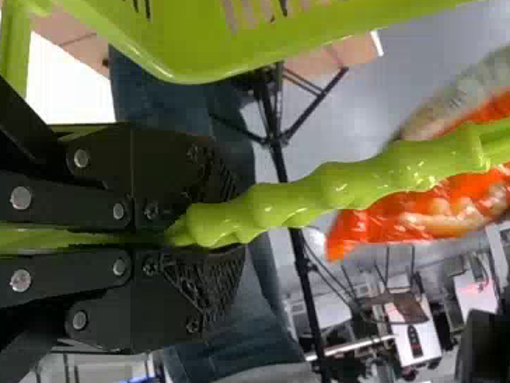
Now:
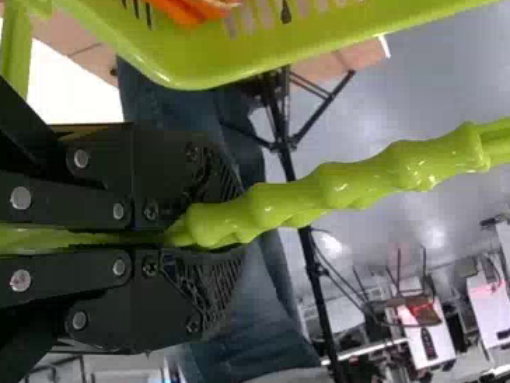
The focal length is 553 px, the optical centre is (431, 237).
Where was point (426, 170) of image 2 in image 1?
moved
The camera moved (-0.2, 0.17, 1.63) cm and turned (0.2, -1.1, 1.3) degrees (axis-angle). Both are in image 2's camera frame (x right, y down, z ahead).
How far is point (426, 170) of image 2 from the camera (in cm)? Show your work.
Same point in image 1: it moved, so can't triangulate
Estimated depth ≈ 15.1 cm
